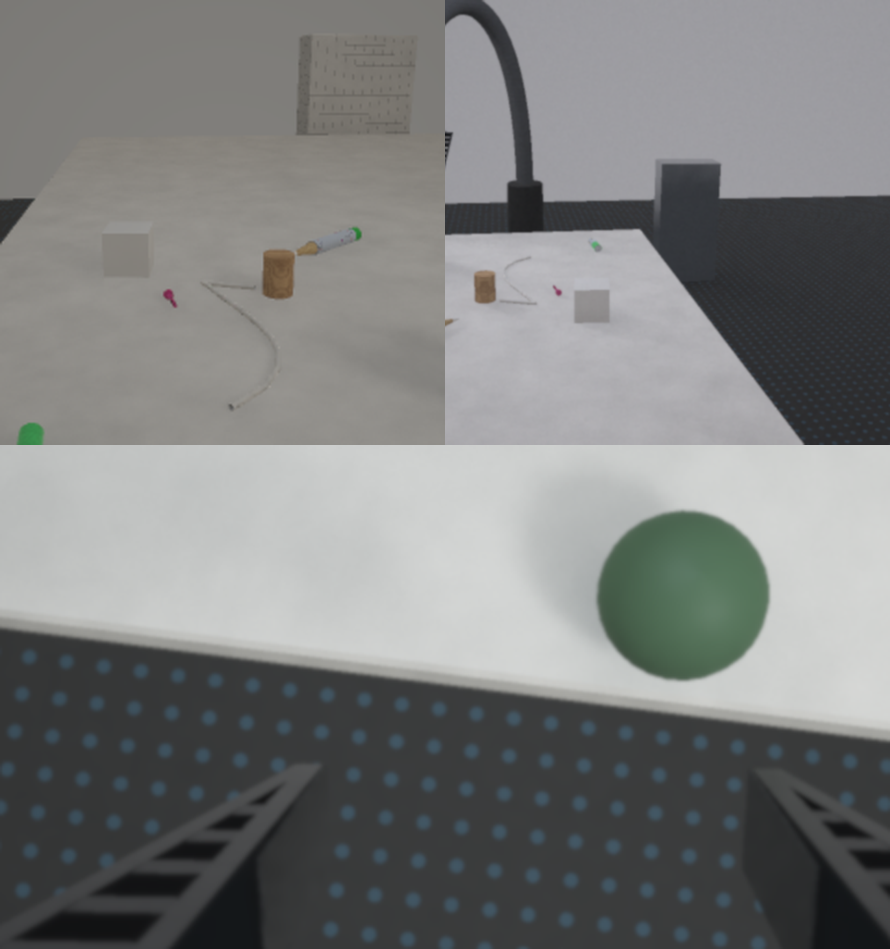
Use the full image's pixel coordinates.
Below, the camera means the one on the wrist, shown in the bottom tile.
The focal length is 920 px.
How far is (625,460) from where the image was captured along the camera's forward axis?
0.255m

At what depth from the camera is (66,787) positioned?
3.844 ft

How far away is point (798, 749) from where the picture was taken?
3.702ft

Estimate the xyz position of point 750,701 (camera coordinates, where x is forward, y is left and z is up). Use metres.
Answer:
(0.246, -0.083, -0.001)

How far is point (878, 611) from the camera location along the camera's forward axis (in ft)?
0.810

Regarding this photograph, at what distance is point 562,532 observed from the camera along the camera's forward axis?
0.254m

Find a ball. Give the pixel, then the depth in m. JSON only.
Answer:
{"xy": [684, 595], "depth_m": 0.208}

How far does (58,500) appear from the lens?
26.2cm

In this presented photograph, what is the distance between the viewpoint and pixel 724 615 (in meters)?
0.209

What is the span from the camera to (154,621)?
0.844 ft
